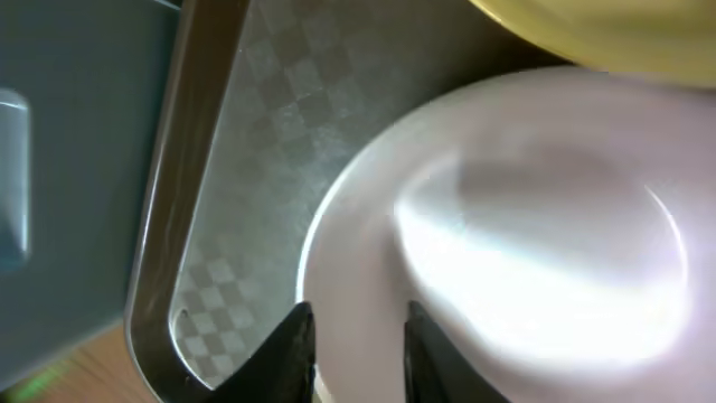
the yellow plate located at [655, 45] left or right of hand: right
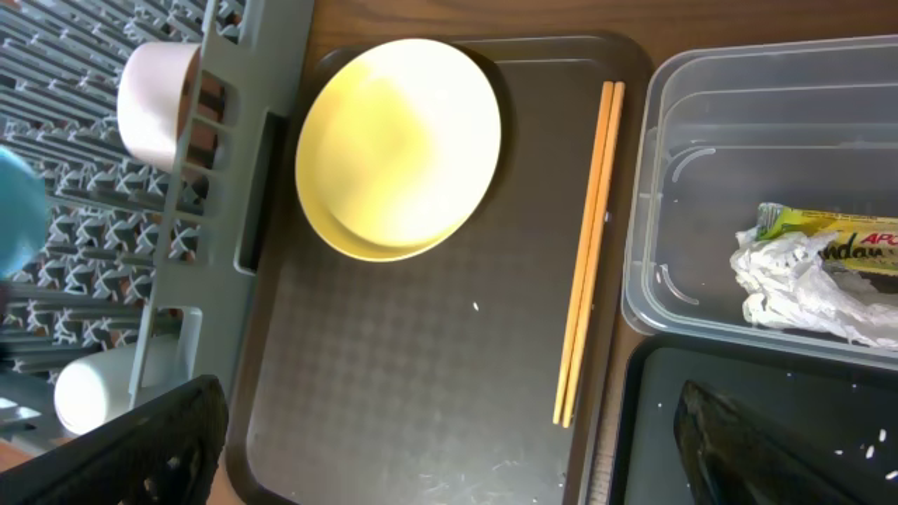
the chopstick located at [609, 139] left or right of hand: right
